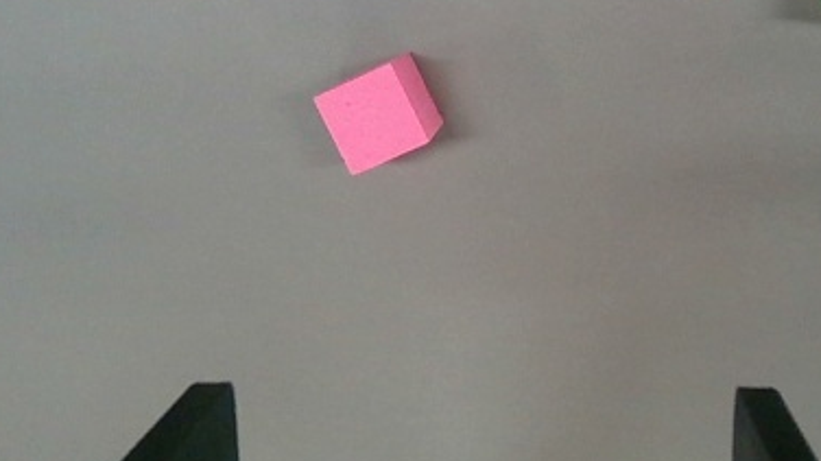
(1) Please report the distance between the fingertips and the pink block near (383, 116).
Solution: 42 centimetres.
